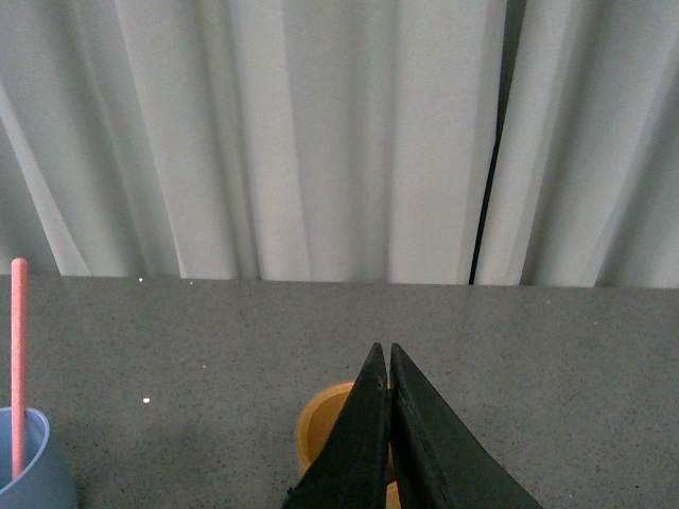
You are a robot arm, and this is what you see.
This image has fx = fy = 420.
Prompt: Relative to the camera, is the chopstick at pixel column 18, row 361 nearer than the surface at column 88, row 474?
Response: yep

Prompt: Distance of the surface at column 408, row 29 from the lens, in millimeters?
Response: approx. 459 mm

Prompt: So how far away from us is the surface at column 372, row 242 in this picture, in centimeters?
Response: approx. 63.6 cm

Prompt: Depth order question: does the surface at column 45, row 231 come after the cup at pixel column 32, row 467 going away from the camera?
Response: yep

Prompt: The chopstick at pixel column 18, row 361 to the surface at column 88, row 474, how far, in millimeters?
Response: approx. 151 mm

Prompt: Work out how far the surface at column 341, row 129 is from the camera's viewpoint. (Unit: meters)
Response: approx. 0.530 m

